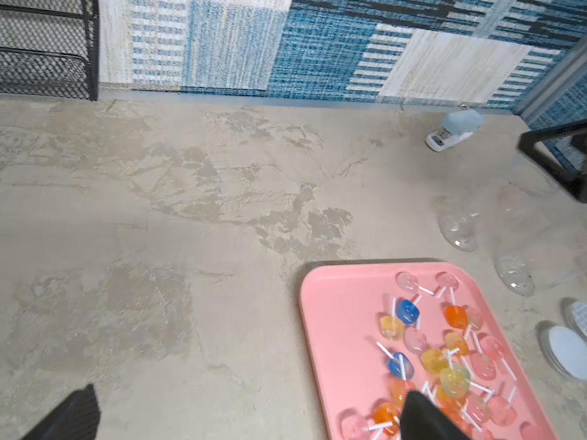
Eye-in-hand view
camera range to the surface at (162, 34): 41.3 cm
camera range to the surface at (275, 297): 33.8 cm
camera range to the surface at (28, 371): 23.4 cm
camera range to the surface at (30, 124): 34.5 cm
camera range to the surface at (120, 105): 40.4 cm
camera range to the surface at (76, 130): 36.2 cm
